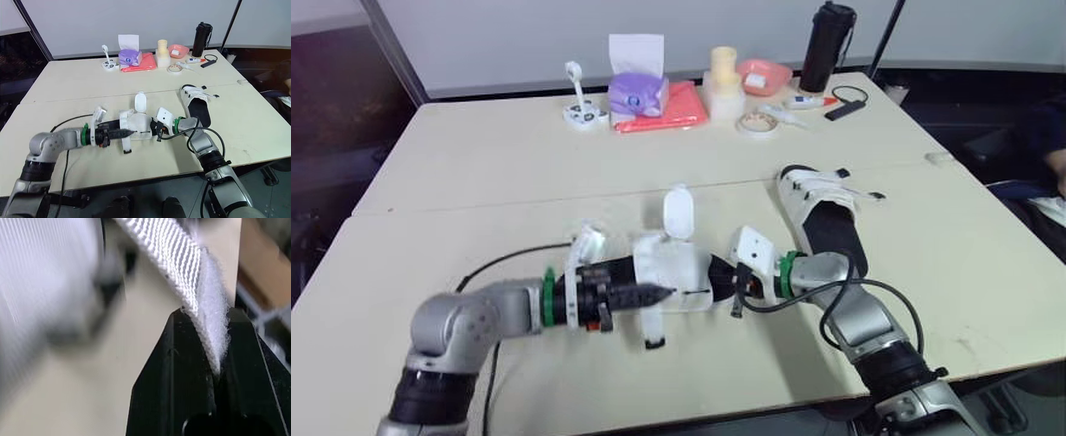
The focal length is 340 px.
From this vantage point, how far off is the spot at column 211, row 342? Use centimetres. Roughly is fine.
Approximately 7 centimetres.
How far is the spot at column 265, row 380 from me, looking through this camera? Use centimetres. Roughly is fine.
Approximately 6 centimetres.
How far off is the spot at column 255, row 396 from whoever took this picture? Use centimetres. Roughly is fine.
Approximately 6 centimetres.
Guess how far the spot at column 193, row 274 is from the lens. Use centimetres. Roughly is fine.
Approximately 7 centimetres.
How far does the camera sit from the spot at column 138, row 390? Use centimetres. Roughly is fine.
Approximately 7 centimetres.
